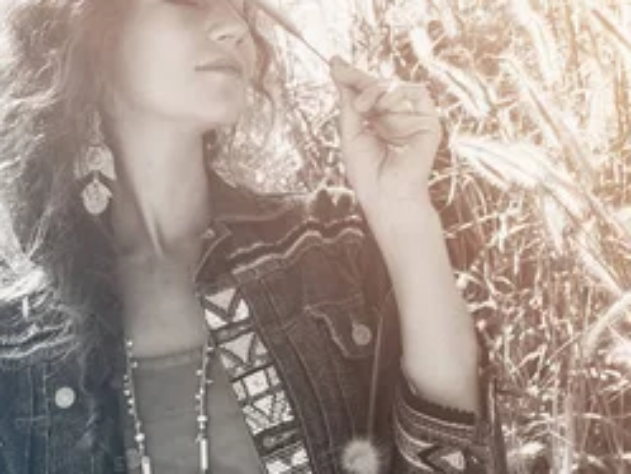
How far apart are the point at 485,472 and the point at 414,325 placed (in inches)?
5.8

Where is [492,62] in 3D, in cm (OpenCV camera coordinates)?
(27, -27, 183)

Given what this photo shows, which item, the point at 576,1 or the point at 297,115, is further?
the point at 297,115

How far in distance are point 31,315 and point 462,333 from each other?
470mm

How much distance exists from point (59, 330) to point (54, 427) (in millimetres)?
98

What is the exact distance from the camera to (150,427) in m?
1.17

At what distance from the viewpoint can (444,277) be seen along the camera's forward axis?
1079 millimetres

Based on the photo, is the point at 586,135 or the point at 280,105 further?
the point at 280,105

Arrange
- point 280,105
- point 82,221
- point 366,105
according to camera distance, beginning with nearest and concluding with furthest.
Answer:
point 366,105 < point 82,221 < point 280,105

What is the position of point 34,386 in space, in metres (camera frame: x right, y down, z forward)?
(-0.29, 0.15, 1.22)

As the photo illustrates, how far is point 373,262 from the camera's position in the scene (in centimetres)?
119

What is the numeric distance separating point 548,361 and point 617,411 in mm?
128

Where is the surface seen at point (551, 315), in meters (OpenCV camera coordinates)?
(0.26, 0.09, 1.31)

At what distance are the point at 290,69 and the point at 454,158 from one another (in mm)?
359

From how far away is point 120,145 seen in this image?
1273 millimetres

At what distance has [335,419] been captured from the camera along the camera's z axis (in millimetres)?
1151

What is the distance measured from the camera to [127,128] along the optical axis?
1255mm

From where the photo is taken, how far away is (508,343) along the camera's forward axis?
1433 millimetres

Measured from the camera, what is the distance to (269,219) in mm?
1237

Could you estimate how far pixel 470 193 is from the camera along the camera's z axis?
153 centimetres

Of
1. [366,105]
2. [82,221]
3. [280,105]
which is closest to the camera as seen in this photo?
[366,105]

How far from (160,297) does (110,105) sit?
22 centimetres

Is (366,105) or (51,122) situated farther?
(51,122)
